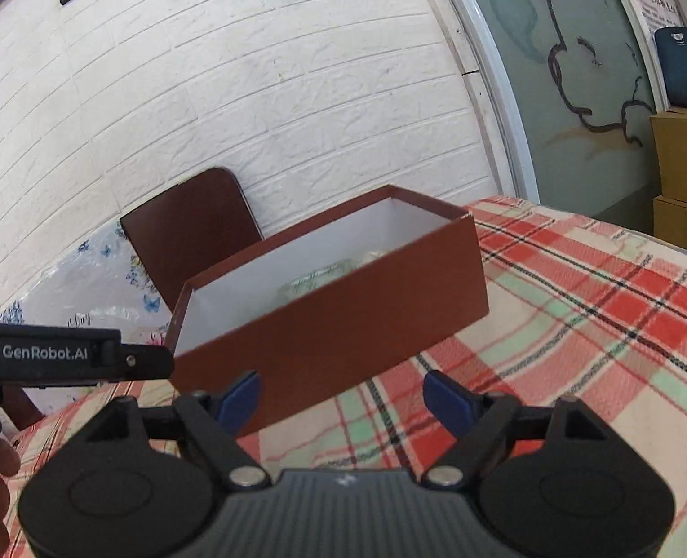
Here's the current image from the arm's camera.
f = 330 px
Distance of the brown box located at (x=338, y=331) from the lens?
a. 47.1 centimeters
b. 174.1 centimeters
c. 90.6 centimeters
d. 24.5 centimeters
d
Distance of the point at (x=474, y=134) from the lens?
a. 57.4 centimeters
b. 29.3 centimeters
a
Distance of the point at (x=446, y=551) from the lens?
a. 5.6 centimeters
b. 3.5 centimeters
b
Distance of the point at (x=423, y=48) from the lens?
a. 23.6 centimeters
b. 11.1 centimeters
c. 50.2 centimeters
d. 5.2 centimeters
c
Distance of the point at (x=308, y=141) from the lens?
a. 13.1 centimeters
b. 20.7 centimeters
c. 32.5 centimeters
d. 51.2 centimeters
d
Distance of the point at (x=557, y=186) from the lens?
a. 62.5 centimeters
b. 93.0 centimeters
a
